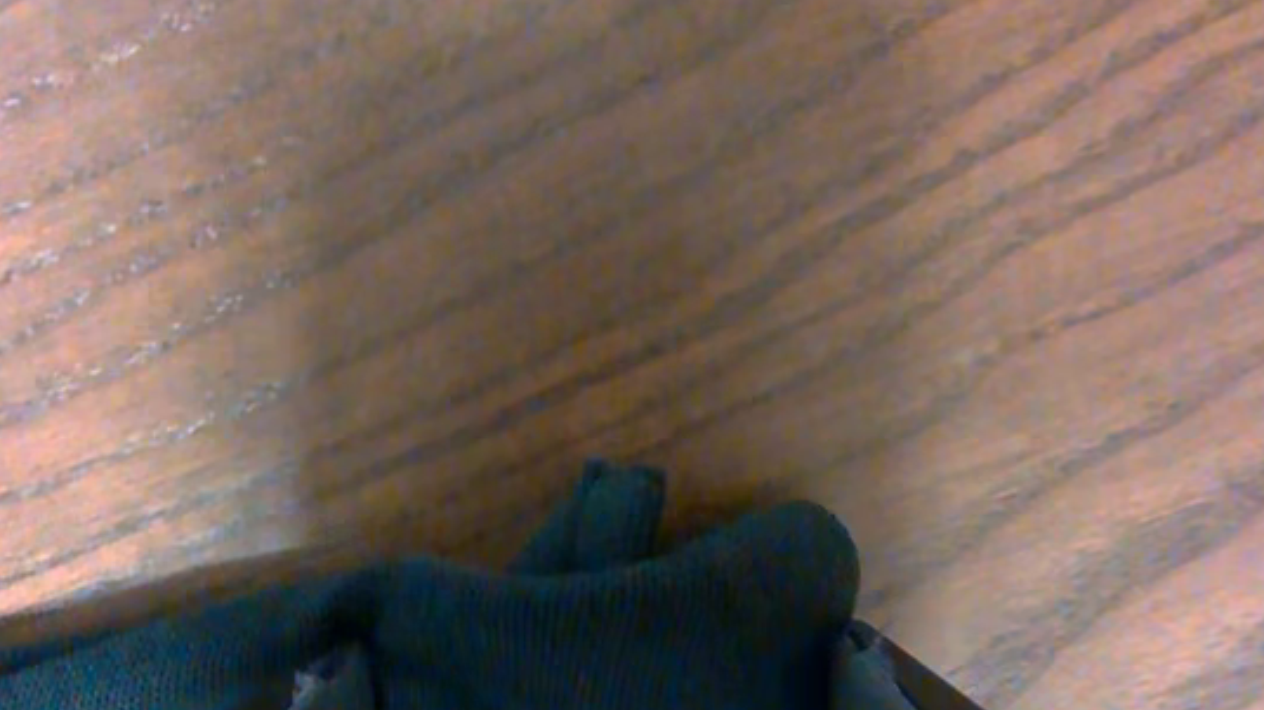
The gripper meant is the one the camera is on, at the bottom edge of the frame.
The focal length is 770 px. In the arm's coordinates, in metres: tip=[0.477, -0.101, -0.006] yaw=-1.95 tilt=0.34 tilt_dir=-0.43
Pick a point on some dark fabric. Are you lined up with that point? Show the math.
Dark fabric: at (626, 689)
Going straight down, the gripper lands at: (592, 688)
Error right in the picture ≈ 0.004 m
Error up in the picture ≈ 0.001 m
Picture right, in the arm's axes = (cos(yaw), sin(yaw)) = (cos(-1.95), sin(-1.95)) = (-0.370, -0.929)
Picture up, in the arm's axes = (-sin(yaw), cos(yaw)) = (0.929, -0.370)
Move = error right × picture right + error up × picture up = 0.004 × (-0.370, -0.929) + 0.001 × (0.929, -0.370) = (-0.001, -0.004) m
New position = tip + move = (0.477, -0.101) + (-0.001, -0.004) = (0.476, -0.105) m
Length of the move = √((-0.001)² + (-0.004)²) = 0.004 m
Lined up (within 0.02 m)? 0.004 < 0.02, so yes
